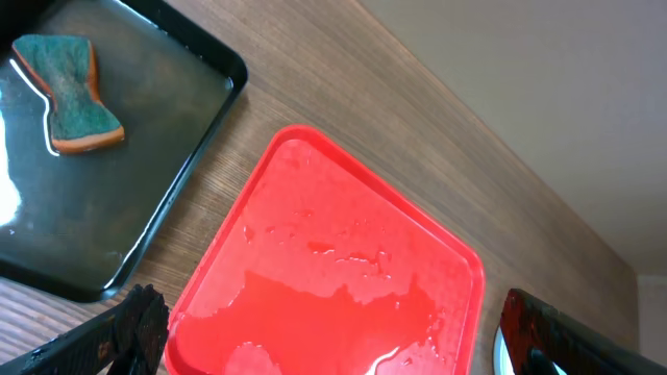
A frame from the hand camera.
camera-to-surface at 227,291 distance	0.34 m
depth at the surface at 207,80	0.37 m
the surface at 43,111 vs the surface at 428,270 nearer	the surface at 43,111
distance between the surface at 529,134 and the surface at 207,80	0.58 m
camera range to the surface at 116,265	0.29 m
